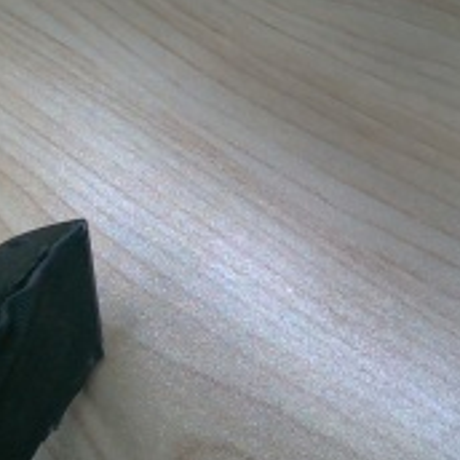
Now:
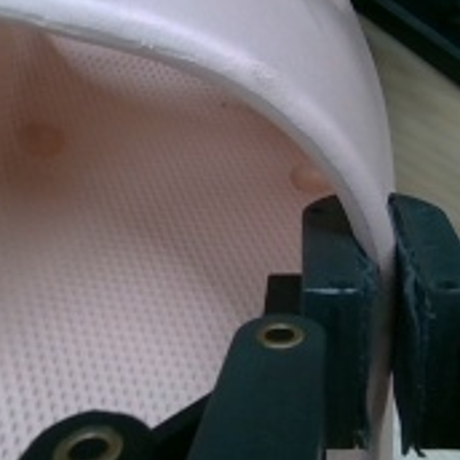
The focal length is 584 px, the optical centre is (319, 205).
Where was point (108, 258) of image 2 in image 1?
hidden
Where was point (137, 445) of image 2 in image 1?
on the gripper
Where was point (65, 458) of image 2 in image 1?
on the gripper
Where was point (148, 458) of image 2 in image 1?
on the gripper
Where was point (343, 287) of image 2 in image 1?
on the gripper
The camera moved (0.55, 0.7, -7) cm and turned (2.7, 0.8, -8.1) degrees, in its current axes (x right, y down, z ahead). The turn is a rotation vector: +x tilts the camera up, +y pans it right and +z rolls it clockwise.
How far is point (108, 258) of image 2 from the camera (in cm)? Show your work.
In image 1: hidden, so can't triangulate
Estimated depth ≈ 15.0 cm
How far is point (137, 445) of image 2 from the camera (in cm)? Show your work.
In image 1: it moves with the camera, so can't triangulate
Estimated depth ≈ 5.7 cm
